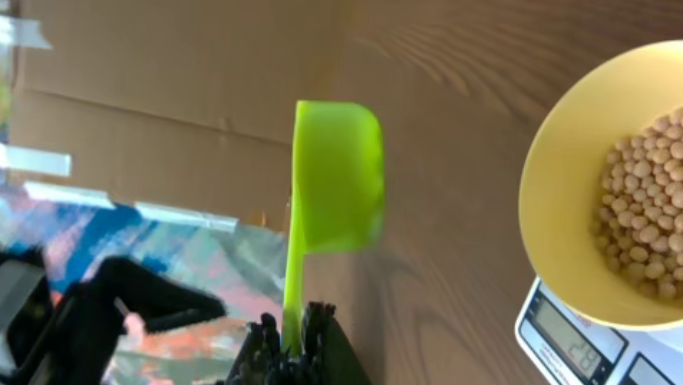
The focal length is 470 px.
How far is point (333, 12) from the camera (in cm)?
90.8
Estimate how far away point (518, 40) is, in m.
0.404
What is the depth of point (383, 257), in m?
0.572
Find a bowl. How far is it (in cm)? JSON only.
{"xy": [676, 73], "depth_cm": 20.0}
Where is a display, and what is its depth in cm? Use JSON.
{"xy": [574, 346], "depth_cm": 27.6}
